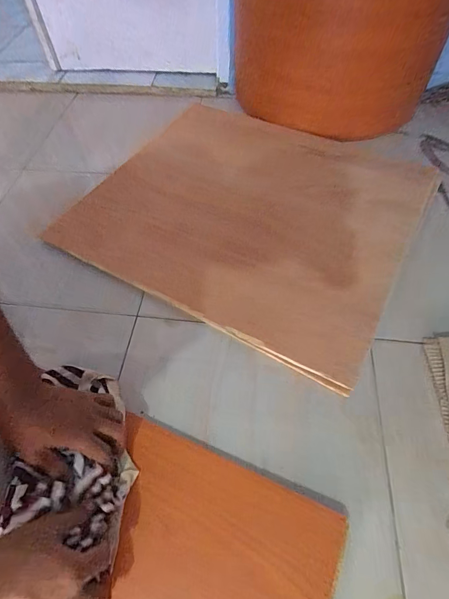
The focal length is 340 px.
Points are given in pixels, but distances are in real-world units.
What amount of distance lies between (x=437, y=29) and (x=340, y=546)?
3.362ft

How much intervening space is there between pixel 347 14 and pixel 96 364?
0.760 meters

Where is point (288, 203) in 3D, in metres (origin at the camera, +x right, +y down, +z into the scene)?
(0.138, -0.206, 0.739)

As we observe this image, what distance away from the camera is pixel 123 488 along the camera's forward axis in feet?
1.359

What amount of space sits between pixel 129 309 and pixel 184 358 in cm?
13.6

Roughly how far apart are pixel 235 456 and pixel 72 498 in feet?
0.687

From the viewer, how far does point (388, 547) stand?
399 millimetres

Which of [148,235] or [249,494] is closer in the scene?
[249,494]

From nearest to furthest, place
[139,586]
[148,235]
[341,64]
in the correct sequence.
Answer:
[139,586], [148,235], [341,64]

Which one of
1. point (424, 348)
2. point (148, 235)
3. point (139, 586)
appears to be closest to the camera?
point (139, 586)

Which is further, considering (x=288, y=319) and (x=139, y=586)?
(x=288, y=319)

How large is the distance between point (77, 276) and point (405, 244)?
63.1 centimetres

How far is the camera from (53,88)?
97.8 cm

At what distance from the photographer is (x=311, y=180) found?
77.3cm

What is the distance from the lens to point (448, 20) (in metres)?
0.779

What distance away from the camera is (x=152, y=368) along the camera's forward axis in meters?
0.558

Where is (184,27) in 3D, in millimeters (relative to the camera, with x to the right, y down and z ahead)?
(-105, -698, 888)

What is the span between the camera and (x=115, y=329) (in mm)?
589

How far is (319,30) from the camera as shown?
0.679 metres

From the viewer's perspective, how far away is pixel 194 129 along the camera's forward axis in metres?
0.870

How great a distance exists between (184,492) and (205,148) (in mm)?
722

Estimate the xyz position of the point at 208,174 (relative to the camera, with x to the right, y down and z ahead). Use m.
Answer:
(-0.038, -0.281, 0.770)

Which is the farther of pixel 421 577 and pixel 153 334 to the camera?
pixel 153 334
